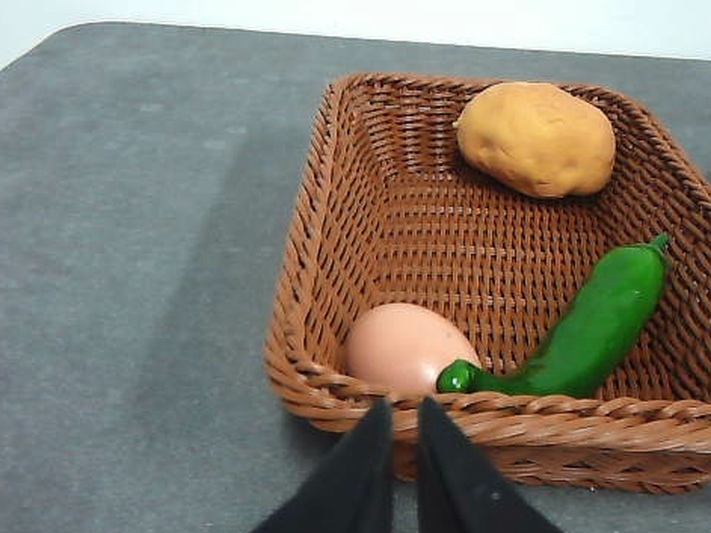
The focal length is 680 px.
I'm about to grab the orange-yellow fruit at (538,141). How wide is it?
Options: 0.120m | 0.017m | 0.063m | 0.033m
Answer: 0.063m
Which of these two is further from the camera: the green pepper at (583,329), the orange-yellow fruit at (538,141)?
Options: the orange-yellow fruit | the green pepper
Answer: the orange-yellow fruit
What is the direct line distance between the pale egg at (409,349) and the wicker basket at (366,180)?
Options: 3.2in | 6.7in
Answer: 6.7in
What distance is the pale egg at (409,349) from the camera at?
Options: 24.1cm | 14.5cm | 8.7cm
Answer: 24.1cm
